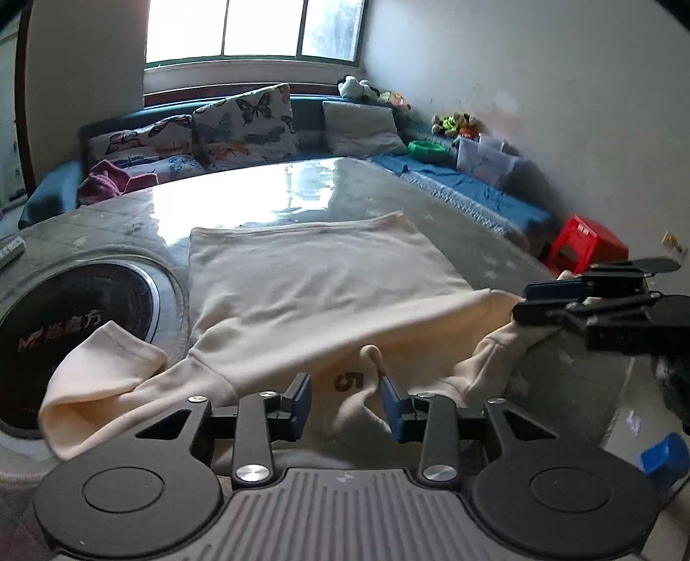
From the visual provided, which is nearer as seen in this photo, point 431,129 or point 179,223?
point 179,223

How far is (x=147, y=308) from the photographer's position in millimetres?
265

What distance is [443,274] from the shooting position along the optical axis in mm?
350

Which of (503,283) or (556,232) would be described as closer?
(503,283)

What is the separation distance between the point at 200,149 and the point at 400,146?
135.2 cm

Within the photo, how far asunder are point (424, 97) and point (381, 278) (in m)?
2.615

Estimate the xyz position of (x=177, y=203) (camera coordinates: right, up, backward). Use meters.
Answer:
(-0.263, 0.157, -0.438)

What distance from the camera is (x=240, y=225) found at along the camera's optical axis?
0.398 meters

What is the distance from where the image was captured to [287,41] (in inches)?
83.30

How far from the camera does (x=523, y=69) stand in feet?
4.795

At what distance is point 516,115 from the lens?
1669 mm

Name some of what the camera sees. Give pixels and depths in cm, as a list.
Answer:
- cream hoodie [319,285]: 30.3 cm
- glossy table [268,190]: 49.7 cm
- round black induction hob [73,328]: 23.1 cm
- blue mattress [466,190]: 166.1 cm
- red stool [582,242]: 117.0 cm

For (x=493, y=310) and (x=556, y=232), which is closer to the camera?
(x=493, y=310)

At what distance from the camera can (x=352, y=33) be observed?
234.3cm

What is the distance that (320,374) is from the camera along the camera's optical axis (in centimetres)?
20.2

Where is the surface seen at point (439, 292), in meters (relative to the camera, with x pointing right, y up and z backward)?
(0.098, 0.011, -0.322)

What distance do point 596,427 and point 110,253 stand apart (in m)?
0.565

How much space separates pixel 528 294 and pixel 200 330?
10.78 inches
